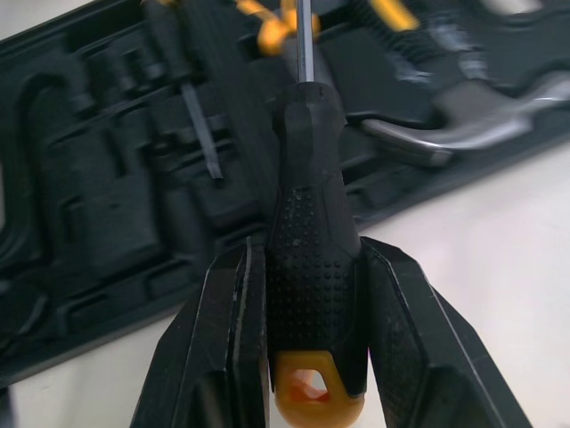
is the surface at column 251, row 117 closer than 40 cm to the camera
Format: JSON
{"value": true}
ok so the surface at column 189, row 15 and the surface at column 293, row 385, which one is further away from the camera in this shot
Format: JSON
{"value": "surface at column 189, row 15"}
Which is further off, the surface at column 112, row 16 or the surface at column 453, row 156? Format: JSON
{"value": "surface at column 112, row 16"}
